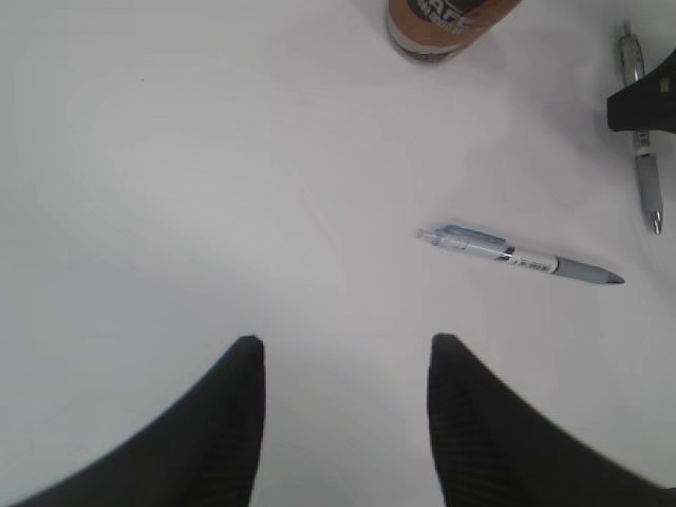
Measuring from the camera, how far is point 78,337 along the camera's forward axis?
0.267 meters

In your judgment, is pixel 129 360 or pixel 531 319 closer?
pixel 129 360

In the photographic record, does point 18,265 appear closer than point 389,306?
Yes

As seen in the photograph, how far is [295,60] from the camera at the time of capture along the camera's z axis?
29.8cm

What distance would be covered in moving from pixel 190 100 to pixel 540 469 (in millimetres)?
262

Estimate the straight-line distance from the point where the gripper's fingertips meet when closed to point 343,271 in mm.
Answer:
181

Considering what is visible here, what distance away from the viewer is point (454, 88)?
322 mm

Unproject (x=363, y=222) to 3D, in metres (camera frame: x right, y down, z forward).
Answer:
(0.015, -0.008, 0.305)

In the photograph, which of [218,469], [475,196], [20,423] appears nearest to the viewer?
[218,469]

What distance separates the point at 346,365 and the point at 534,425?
22.5cm

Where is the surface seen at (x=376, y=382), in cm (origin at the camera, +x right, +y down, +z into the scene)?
(2.2, 8.6, 30.4)

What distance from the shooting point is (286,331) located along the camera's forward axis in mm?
292

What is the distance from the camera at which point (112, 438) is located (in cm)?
26.9

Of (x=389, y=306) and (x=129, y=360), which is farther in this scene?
(x=389, y=306)

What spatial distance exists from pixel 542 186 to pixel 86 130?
0.886 ft

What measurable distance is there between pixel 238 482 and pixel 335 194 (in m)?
0.219

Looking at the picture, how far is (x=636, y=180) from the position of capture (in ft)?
1.154

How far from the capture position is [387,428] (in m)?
0.304

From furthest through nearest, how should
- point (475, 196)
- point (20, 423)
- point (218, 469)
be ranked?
point (475, 196) → point (20, 423) → point (218, 469)

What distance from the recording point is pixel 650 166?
0.347 m

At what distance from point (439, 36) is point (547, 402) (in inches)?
9.09

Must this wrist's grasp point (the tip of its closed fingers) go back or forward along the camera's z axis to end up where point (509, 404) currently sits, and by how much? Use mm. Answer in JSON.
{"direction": "back", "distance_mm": 33}

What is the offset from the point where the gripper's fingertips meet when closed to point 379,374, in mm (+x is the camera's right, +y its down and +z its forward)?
(22, 49, 184)

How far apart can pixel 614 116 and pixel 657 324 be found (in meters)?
0.146

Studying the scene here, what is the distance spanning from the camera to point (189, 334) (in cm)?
28.0

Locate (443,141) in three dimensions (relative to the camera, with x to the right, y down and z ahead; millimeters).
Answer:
(64, -59, 319)

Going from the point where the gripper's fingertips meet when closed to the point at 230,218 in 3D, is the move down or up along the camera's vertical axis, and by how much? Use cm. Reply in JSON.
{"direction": "up", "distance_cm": 4.2}
